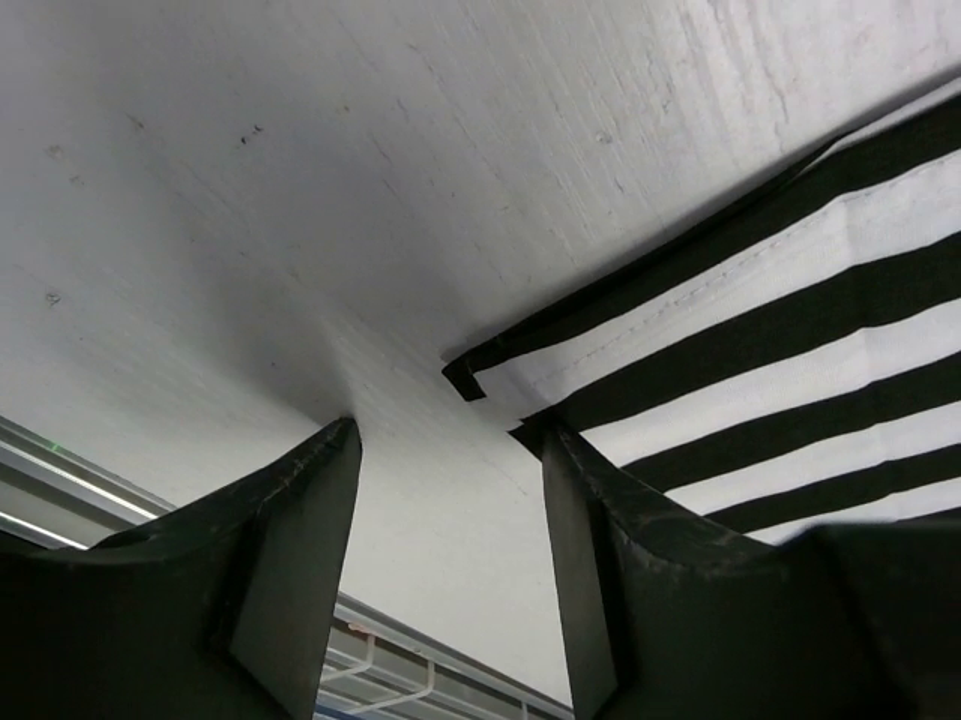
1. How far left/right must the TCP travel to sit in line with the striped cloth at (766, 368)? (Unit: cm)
7.4 to the right
